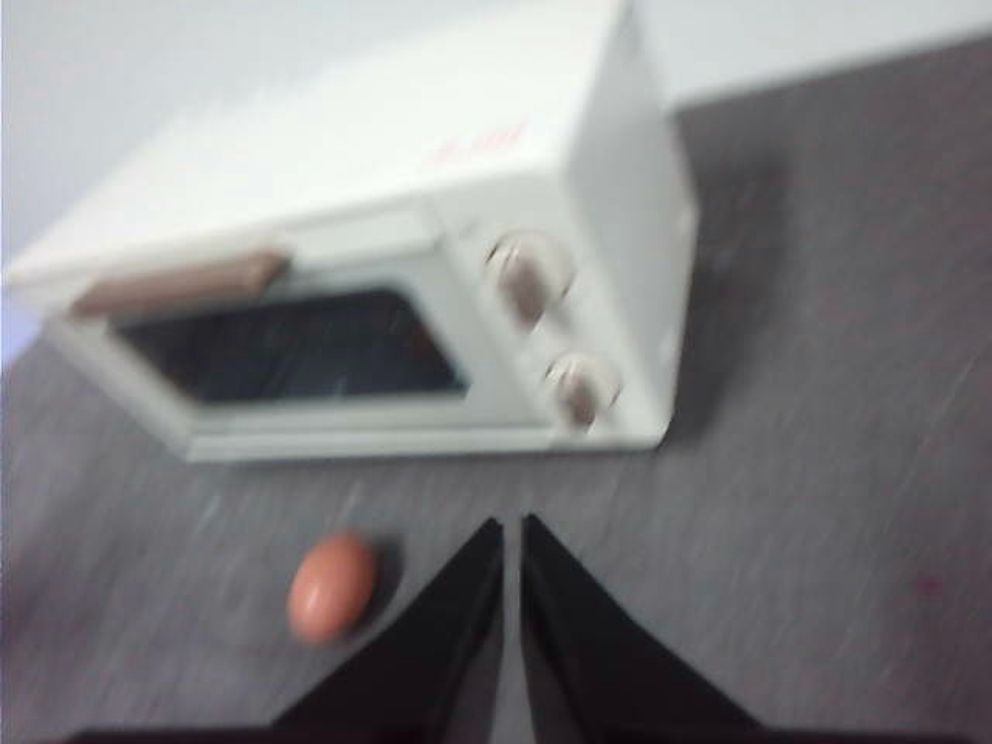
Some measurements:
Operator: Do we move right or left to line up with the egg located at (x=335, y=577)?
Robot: Left!
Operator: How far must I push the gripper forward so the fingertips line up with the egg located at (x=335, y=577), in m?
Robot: Estimated 0.208 metres.
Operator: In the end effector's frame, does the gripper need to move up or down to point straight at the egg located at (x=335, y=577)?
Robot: Move the gripper down.
